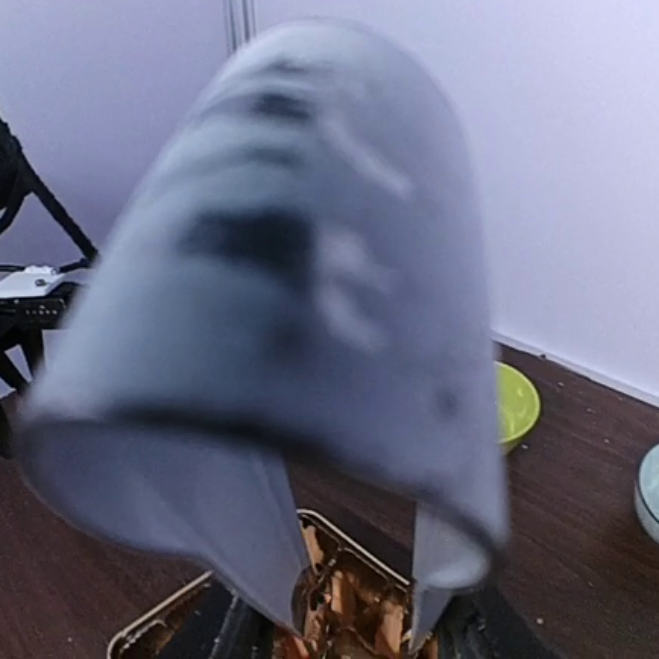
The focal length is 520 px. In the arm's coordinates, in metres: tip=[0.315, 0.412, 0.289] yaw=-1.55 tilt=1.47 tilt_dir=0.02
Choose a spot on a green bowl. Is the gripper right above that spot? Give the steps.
Green bowl: at (518, 409)
Spot straight below the gripper: below the image
Error right in the image ≈ 0.148 m
Error up in the image ≈ 0.290 m
Image right, in the arm's axes = (cos(yaw), sin(yaw)) = (cos(-1.55), sin(-1.55)) = (0.021, -1.000)
Image up, in the arm's axes = (-sin(yaw), cos(yaw)) = (1.000, 0.021)
Move = error right * image right + error up * image up = 0.148 * (0.021, -1.000) + 0.290 * (1.000, 0.021) = (0.293, -0.142) m
Goal = tip + move = (0.315, 0.412) + (0.293, -0.142) = (0.608, 0.270) m
Distance to move = sqrt(0.293^2 + (-0.142)^2) = 0.326 m
Lined up (within 0.02 m)? 0.326 >= 0.02, so no
